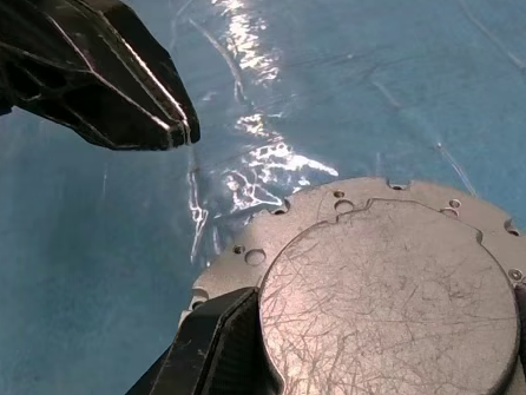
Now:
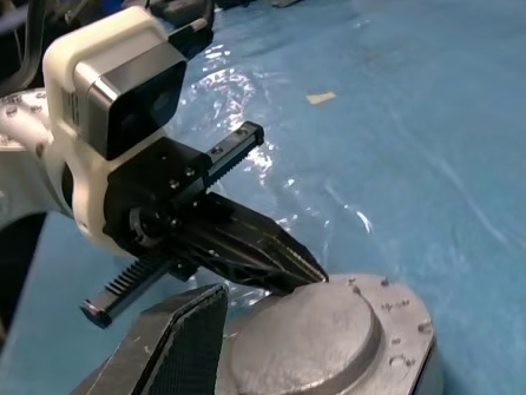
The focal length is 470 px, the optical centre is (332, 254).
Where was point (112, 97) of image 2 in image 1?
out of view
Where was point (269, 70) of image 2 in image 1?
out of view
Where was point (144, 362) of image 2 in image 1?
on the gripper
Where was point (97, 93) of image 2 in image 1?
out of view
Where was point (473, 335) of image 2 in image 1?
out of view
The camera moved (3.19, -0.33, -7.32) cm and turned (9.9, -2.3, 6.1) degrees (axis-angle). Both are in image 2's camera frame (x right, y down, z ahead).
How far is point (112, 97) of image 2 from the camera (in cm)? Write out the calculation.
Same point in image 1: out of view, so can't triangulate
Estimated depth ≈ 15.7 cm
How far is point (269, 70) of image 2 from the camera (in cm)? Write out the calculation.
Same point in image 1: out of view, so can't triangulate
Estimated depth ≈ 59.3 cm
